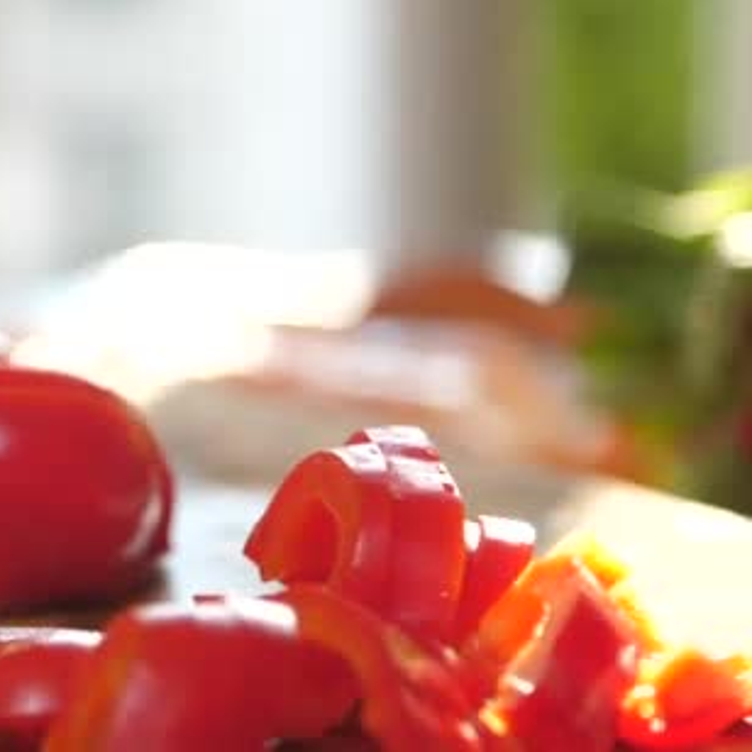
Compared to 1 cm, is the sliced red pepper @ column 369, row 533 wider?
yep
Estimate the camera's range to the sliced red pepper @ column 369, row 533. Give it in centimetres.
51.6 cm or so.
